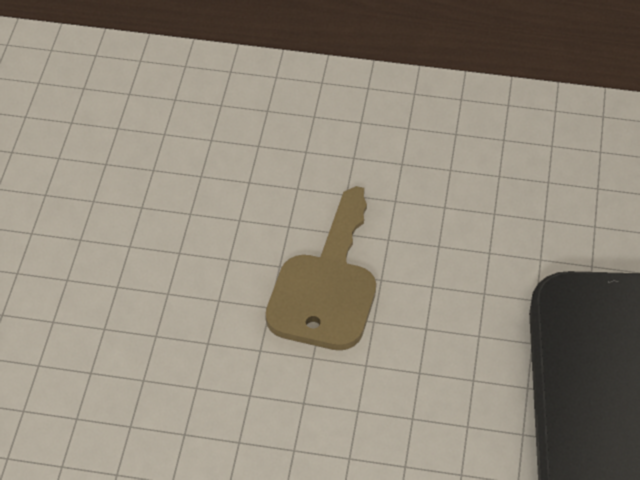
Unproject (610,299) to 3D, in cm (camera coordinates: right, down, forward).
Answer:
(7.6, 1.6, 40.5)

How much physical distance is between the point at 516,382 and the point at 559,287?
0.094 ft

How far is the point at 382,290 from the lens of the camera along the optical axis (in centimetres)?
41.7

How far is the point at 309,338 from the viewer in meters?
0.404

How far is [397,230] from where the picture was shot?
430 millimetres

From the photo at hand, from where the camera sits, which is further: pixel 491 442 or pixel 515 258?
pixel 515 258

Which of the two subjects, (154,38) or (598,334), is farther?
(154,38)

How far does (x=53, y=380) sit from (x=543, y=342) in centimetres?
12.7

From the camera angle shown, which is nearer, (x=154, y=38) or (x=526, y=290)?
(x=526, y=290)

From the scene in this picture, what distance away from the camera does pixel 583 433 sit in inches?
14.97

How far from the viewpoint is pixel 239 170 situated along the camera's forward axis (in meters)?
0.444

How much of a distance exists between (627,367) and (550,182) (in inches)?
2.76

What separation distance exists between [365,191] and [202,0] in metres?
1.359

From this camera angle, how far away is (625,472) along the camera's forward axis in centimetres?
37.4

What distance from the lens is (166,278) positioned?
1.378 feet

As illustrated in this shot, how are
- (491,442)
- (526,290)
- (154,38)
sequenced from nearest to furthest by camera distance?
(491,442)
(526,290)
(154,38)

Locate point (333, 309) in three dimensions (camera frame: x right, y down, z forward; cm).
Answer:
(0.4, 1.8, 41.0)

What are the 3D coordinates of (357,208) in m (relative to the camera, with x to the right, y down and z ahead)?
(0.011, -0.009, 0.432)

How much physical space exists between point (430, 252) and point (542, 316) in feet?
0.130

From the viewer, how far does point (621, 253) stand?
425 millimetres

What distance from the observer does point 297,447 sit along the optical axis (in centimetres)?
38.7

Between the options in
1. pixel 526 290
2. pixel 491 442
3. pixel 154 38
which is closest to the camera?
pixel 491 442
